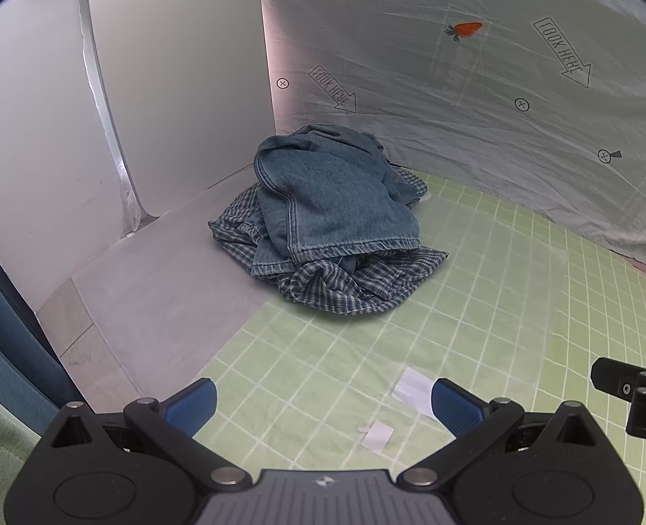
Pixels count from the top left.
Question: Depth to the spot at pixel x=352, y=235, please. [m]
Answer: 0.391 meters

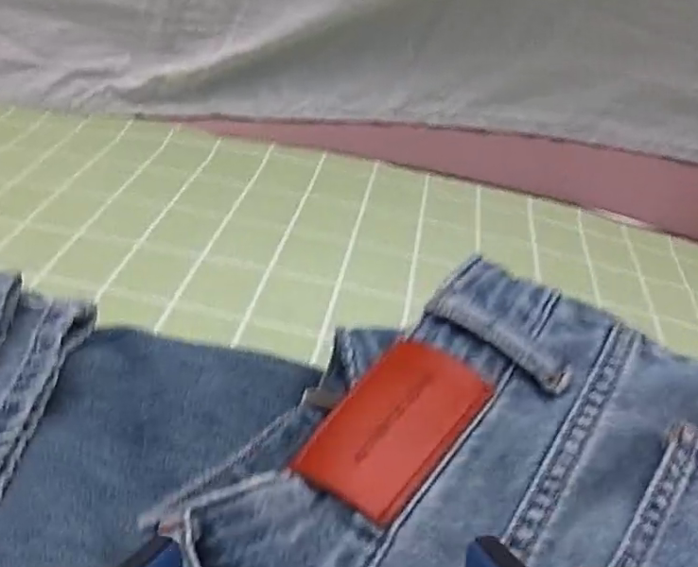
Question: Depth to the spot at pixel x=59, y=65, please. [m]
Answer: 0.556 meters

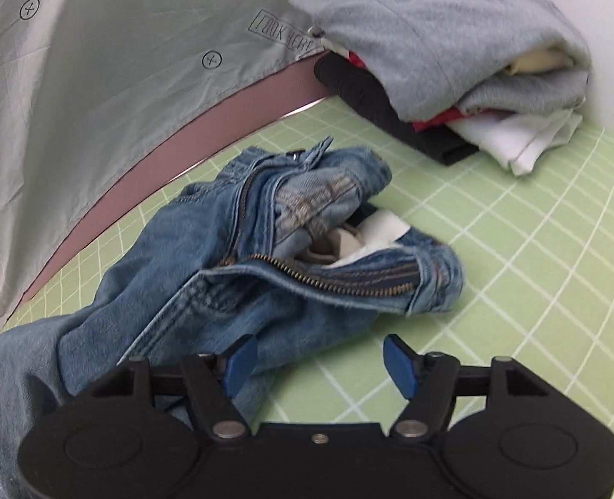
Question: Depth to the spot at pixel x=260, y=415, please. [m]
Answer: 0.181 meters

